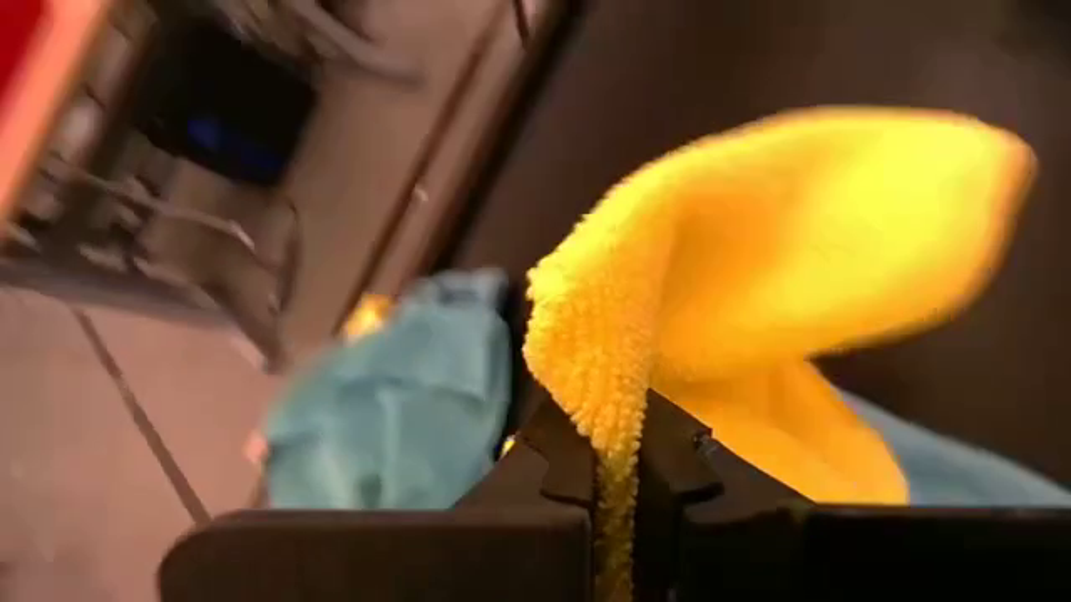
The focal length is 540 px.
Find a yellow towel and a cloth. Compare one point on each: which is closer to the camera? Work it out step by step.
Yellow towel: at (805, 234), depth ≈ 13.5 cm
Cloth: at (385, 425), depth ≈ 39.5 cm
Compare the depths: 13.5 < 39.5
Closer to the camera: yellow towel
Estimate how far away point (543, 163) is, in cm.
47.1
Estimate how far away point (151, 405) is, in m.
2.272
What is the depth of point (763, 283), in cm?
13.7
